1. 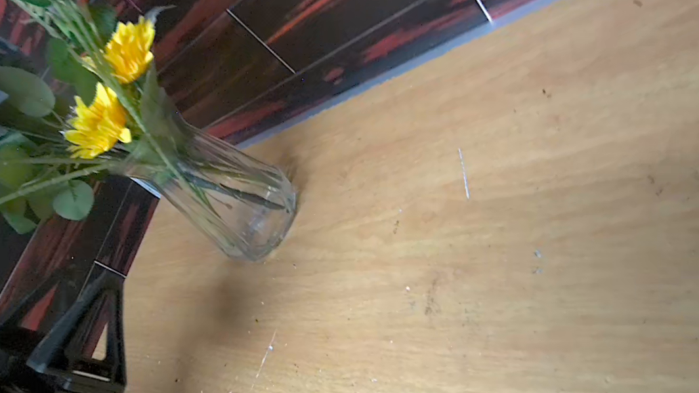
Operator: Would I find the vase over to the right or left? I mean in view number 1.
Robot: left
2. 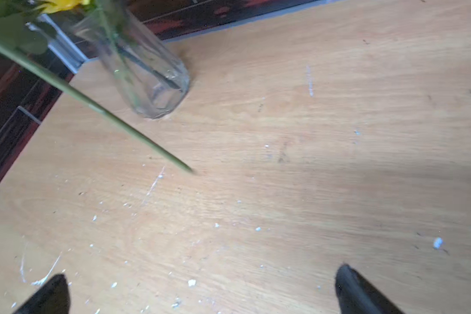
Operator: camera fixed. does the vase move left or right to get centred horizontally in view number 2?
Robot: right
